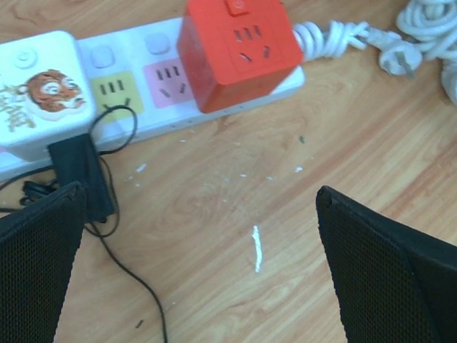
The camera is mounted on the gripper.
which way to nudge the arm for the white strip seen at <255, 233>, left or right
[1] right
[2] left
[1] right
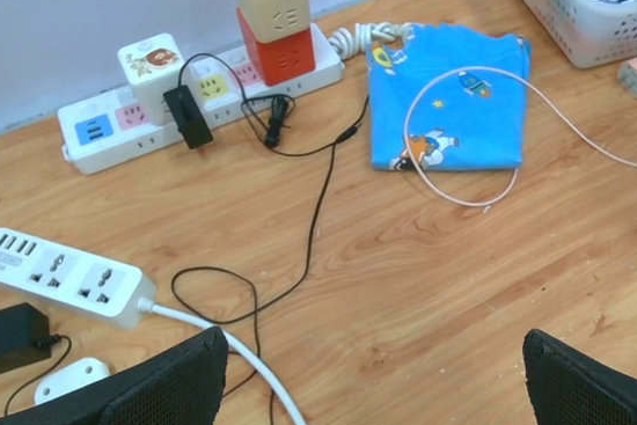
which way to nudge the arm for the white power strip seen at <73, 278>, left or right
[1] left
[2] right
[1] left
